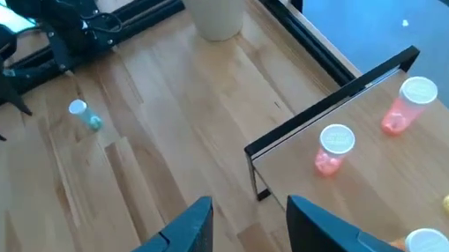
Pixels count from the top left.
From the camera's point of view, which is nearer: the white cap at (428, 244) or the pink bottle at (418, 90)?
The white cap.

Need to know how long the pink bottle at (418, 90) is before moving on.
61 mm.

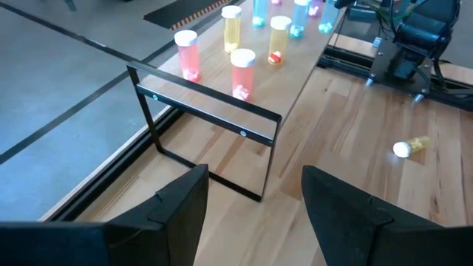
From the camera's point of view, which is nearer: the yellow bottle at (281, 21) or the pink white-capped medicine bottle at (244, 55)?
The pink white-capped medicine bottle.

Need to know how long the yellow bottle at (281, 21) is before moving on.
65 mm.

